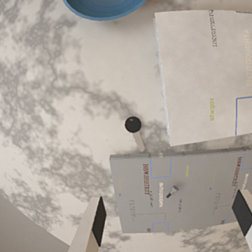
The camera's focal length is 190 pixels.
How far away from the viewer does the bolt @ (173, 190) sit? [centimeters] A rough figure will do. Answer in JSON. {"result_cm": 23}
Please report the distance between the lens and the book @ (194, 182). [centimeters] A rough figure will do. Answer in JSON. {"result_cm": 23}
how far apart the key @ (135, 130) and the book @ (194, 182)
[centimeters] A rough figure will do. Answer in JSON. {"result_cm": 11}
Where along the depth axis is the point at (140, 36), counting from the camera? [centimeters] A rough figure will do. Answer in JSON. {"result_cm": 18}
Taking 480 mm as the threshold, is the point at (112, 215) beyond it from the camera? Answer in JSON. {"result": false}
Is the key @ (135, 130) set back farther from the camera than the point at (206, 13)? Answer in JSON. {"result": true}
